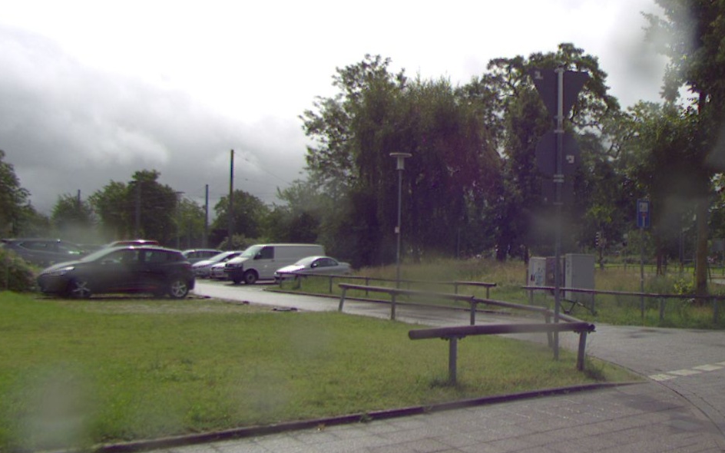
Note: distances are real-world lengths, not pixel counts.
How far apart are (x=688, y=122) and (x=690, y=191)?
8.16ft

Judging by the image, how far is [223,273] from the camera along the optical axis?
3843cm

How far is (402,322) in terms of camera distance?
1457cm

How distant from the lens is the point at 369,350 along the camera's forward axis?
9.61 meters

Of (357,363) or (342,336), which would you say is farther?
(342,336)

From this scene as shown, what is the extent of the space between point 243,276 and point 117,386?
103ft

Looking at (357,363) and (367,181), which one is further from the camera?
(367,181)

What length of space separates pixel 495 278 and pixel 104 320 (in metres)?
15.9

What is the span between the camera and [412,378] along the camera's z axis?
24.6ft

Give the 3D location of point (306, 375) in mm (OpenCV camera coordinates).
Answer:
(-542, 1439, 7694)

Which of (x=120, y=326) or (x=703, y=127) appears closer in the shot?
(x=120, y=326)

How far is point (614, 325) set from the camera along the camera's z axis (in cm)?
1617

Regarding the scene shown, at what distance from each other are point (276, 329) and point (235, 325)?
932mm

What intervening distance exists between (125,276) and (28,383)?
15032mm

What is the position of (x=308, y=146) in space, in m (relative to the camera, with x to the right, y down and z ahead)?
(-3.49, -5.14, 52.02)

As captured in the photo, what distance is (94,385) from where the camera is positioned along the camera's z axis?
268 inches

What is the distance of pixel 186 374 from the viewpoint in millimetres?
7572

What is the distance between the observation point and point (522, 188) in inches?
1423

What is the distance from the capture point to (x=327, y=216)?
47.9 metres

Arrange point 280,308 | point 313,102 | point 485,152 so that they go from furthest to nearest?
1. point 313,102
2. point 485,152
3. point 280,308

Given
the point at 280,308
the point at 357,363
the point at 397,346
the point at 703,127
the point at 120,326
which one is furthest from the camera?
the point at 703,127

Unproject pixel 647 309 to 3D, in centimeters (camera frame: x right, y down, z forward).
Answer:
(725, 202, 1862)

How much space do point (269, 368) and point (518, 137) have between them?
31.6 metres
